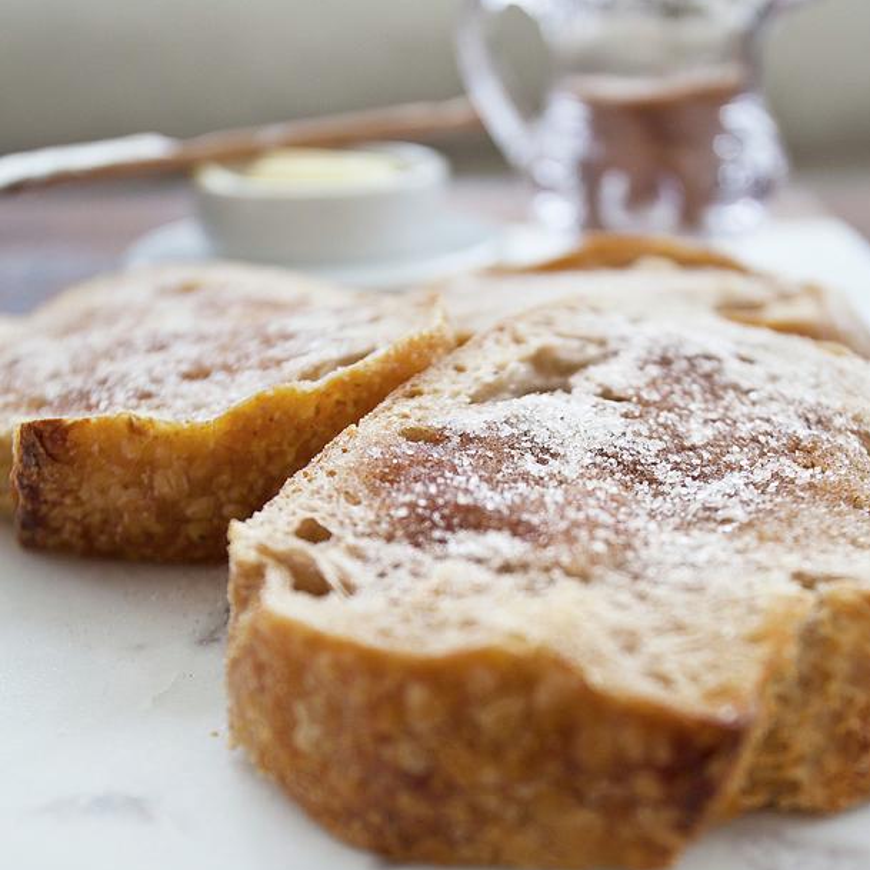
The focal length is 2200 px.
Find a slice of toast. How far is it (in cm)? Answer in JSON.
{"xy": [660, 285], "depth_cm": 47.0}
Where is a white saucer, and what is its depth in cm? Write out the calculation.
Pixel: (402, 270)
Endpoints: (123, 257), (560, 245)
Size in the image = √((560 - 123)² + (257 - 245)²) = 437 px
Actual size ≈ 11.3 cm
Distance = focal length · actual size / size in the image = 2200 · 11.3 / 437 = 56.9 cm
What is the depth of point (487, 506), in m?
0.357
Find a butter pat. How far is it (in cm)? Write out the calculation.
Pixel: (306, 172)
Endpoints: (197, 176), (405, 166)
Size in the image = √((405 - 197)² + (176 - 166)²) = 208 px
Actual size ≈ 5.5 cm
Distance = focal length · actual size / size in the image = 2200 · 5.5 / 208 = 58.2 cm
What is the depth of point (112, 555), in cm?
40.2
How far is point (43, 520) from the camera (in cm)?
40.0
